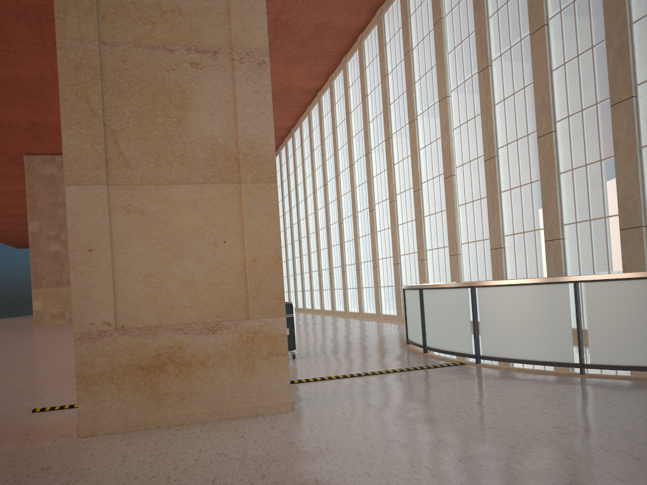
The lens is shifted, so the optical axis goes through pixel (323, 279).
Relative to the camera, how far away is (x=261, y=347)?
27.8ft

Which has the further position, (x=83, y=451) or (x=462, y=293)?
(x=462, y=293)

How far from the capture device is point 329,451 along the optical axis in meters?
6.31

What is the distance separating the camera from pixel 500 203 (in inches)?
840

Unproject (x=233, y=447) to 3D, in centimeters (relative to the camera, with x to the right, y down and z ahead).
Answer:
(-109, 203, 675)

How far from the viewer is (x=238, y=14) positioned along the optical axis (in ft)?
28.0

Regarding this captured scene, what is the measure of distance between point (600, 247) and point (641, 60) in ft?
17.0

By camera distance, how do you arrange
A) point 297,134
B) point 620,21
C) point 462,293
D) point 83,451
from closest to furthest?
point 83,451
point 462,293
point 620,21
point 297,134

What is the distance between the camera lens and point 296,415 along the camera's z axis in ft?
27.1

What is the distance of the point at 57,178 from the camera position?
5756 centimetres

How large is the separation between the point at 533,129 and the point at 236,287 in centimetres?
1483

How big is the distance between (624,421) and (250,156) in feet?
20.4

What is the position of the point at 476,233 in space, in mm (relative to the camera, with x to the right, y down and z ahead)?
(6353, -1881, 23278)

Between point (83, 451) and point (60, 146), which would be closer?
point (83, 451)

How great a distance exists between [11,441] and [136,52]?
5826 mm

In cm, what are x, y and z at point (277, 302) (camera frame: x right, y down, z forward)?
(-70, 36, 856)

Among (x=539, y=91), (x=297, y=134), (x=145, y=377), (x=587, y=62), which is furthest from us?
(x=297, y=134)

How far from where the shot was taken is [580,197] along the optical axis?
1730 cm

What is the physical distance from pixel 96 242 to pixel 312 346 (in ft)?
35.7

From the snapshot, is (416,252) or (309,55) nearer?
(416,252)

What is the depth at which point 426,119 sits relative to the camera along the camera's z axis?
27010 mm

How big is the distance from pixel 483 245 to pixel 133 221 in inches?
682

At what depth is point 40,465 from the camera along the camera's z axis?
21.4ft
